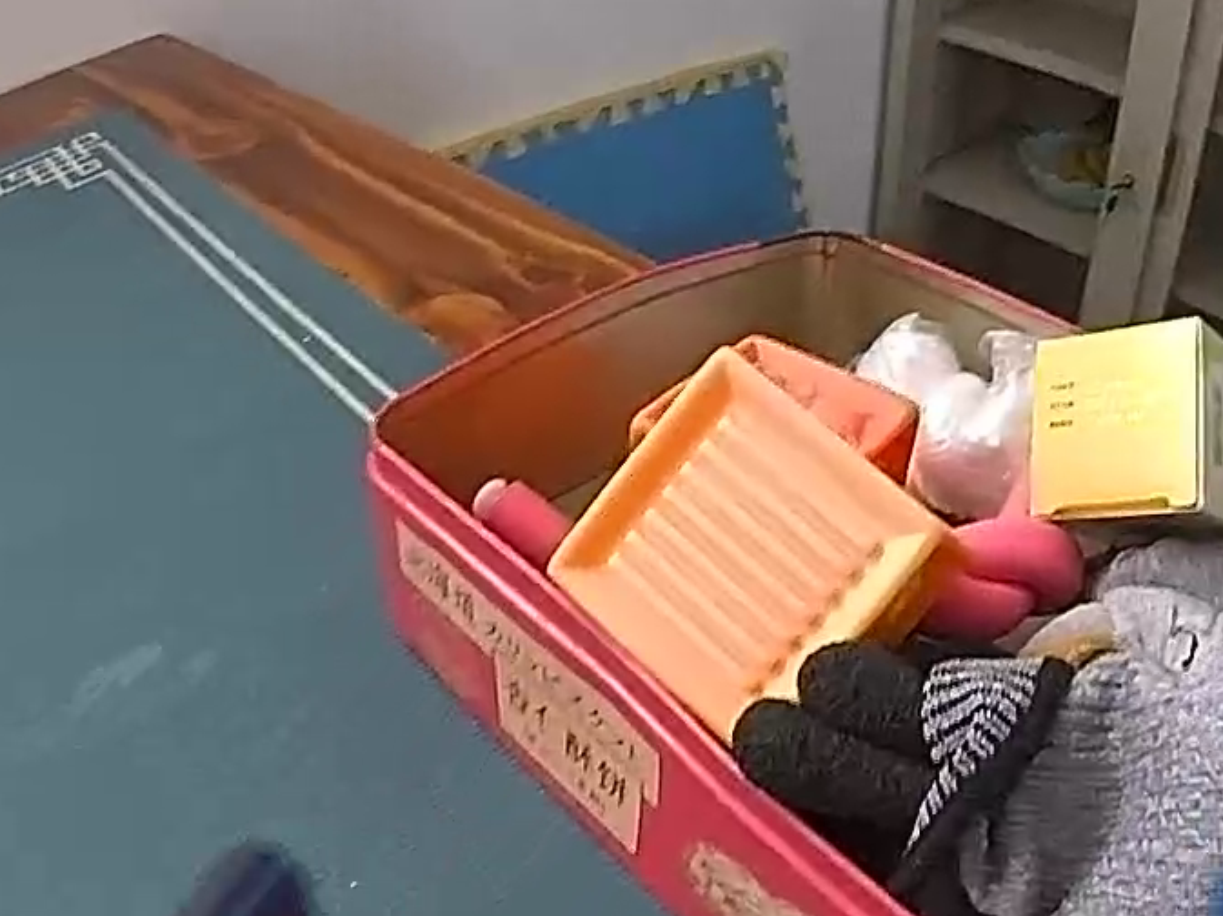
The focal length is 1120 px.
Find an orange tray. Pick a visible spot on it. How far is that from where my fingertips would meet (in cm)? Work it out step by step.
Where the fingertips would meet: at (755, 823), depth: about 13.1 cm
Orange tray: at (745, 537), depth: about 19.5 cm
Ahead = object depth - fingertip depth = 19.5 - 13.1 = 6.4 cm
Right of the fingertips: about -0.2 cm
Down from the fingertips: about -3.4 cm
Straight-line distance = sqrt(ahead^2 + right^2 + down^2) = sqrt(6.4^2 + (-0.2)^2 + (-3.4)^2) = 7.2 cm
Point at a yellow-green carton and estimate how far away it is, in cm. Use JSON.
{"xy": [1145, 418], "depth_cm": 23.7}
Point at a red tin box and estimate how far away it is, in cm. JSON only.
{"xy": [553, 620], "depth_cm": 21.6}
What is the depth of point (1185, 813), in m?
0.14
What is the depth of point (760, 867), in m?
0.19
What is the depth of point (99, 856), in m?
0.23
